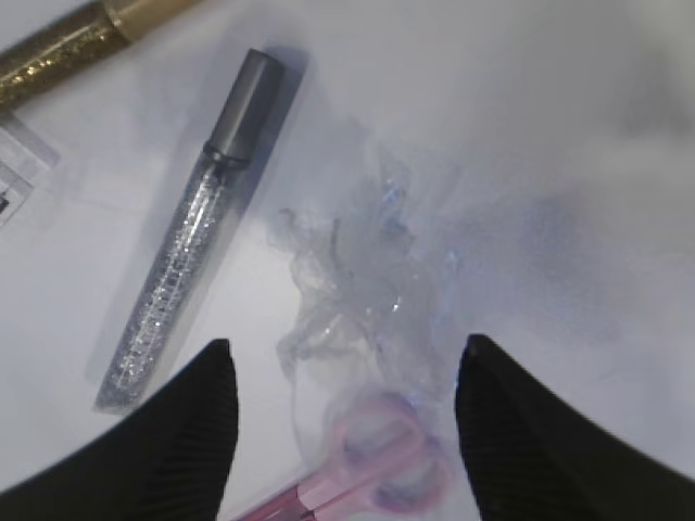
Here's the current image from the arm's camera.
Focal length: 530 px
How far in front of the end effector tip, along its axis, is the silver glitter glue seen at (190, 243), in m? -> 0.049
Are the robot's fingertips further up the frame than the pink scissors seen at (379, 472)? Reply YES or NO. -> YES
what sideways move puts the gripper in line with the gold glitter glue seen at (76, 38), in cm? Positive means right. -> -7.1
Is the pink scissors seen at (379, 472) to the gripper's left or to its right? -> right
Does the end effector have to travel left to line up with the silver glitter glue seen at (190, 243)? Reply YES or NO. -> YES
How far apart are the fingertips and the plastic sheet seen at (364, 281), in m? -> 0.060
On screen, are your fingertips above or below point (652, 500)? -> above
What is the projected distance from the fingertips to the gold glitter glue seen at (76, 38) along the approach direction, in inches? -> 2.2
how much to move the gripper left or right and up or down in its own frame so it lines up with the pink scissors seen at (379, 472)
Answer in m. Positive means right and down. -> (0.014, 0.087)
